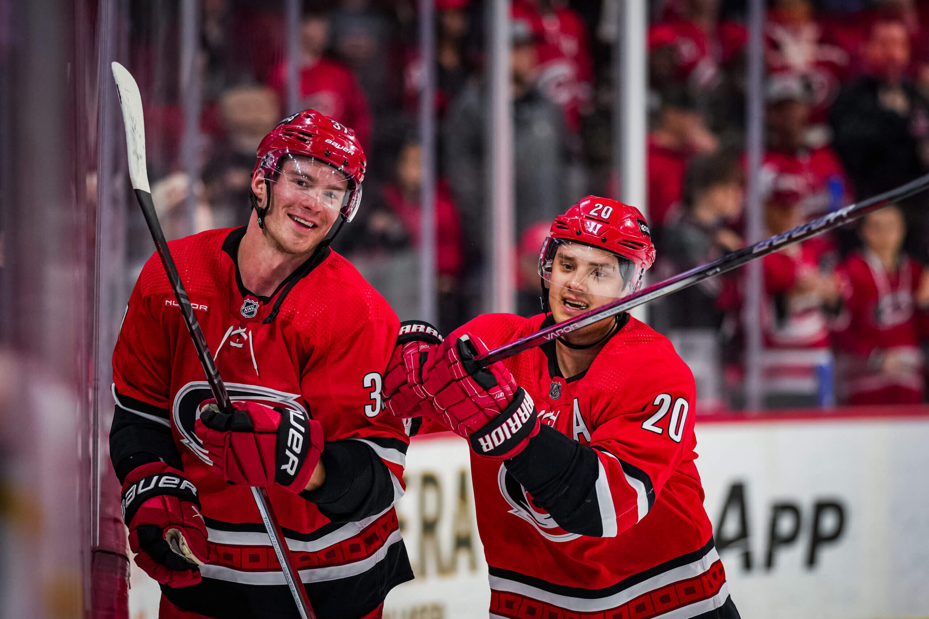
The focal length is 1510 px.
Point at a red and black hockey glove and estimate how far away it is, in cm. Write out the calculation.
Pixel: (261, 444)
Edges: (194, 428), (319, 457)
Apparent size = √((319 − 194)² + (457 − 428)²) = 128 px
Physical size ≈ 26.0 cm
Depth = focal length × physical size ÷ apparent size = 1510 × 26.0 ÷ 128 = 306.7 cm
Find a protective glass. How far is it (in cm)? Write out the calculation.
Pixel: (587, 269)
Edges: (540, 257), (640, 283)
Apparent size = √((640 − 540)² + (283 − 257)²) = 103 px
Physical size ≈ 23.4 cm
Depth = focal length × physical size ÷ apparent size = 1510 × 23.4 ÷ 103 = 343.0 cm
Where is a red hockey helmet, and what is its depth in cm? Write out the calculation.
Pixel: (603, 236)
Edges: (552, 226), (654, 251)
Apparent size = √((654 − 552)² + (251 − 226)²) = 105 px
Physical size ≈ 23.8 cm
Depth = focal length × physical size ÷ apparent size = 1510 × 23.8 ÷ 105 = 342.3 cm
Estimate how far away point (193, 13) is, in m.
4.273
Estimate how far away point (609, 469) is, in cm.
321.9
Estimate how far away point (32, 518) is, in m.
2.475
